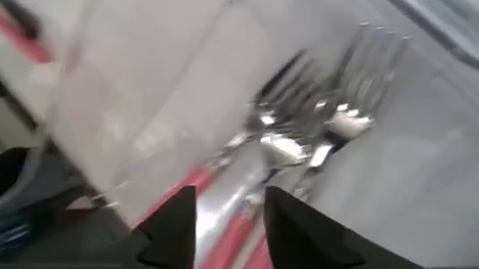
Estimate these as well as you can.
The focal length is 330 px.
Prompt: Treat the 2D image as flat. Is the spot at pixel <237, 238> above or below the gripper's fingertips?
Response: below

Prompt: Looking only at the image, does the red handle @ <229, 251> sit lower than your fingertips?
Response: yes

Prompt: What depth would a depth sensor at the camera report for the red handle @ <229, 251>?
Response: 22.6 centimeters

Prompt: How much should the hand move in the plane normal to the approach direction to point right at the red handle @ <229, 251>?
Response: 1.0 centimeters right, 9.2 centimeters down

